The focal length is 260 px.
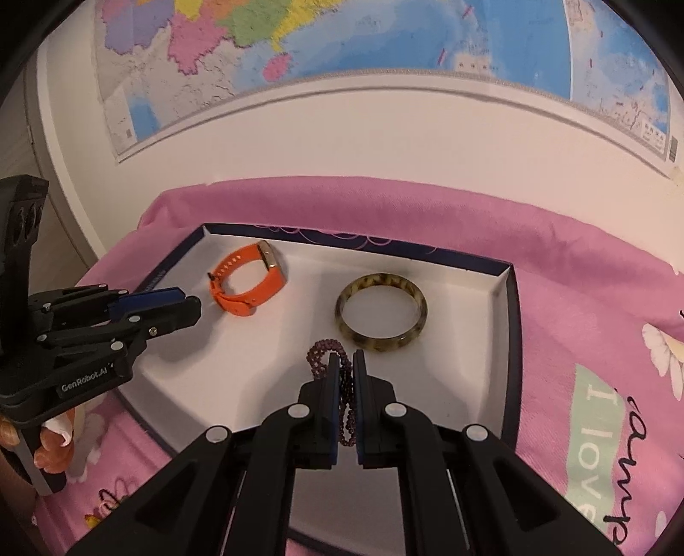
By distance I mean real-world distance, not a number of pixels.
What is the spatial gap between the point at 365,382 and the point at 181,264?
0.782ft

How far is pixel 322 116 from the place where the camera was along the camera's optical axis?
222 millimetres

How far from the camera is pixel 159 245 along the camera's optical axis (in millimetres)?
313

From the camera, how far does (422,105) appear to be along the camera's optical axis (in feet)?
0.59

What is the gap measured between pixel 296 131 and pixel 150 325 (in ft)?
0.78

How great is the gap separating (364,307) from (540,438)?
14.8cm

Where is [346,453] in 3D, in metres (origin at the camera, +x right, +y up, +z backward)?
(0.001, -0.083, -0.121)

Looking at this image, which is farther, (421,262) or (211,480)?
(421,262)

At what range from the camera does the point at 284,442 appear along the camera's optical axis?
0.07 meters

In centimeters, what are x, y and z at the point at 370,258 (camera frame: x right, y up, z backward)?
(2.1, 2.9, -20.2)

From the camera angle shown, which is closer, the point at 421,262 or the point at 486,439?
the point at 486,439

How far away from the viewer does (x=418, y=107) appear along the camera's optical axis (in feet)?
0.60

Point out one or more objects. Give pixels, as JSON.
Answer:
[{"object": "dark purple beaded bracelet", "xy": [325, 357]}]

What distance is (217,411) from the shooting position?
0.14 metres

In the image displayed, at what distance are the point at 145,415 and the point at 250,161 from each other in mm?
305

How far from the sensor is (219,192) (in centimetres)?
31.8

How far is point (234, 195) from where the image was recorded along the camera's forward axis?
311 mm

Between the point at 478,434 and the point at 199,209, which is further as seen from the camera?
the point at 199,209
